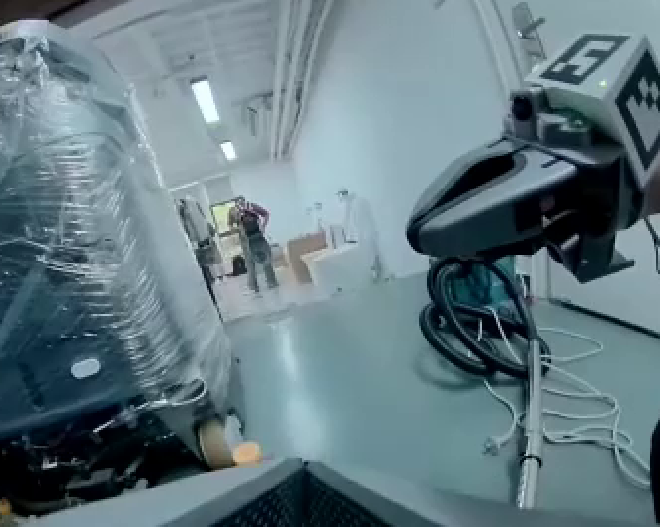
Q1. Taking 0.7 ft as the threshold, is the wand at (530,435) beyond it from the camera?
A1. yes

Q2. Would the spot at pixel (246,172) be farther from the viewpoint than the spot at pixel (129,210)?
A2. yes

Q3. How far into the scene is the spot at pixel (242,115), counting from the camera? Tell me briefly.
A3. I'd say 14.2 ft.

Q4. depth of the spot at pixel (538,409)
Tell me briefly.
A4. Maybe 1.8 ft.

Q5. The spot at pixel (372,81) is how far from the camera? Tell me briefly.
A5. The spot at pixel (372,81) sits about 7.3 ft away.

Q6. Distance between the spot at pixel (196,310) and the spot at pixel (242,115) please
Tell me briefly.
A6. ~14.8 ft

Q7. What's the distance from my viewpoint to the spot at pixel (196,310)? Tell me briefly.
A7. About 2.2 ft from the camera.

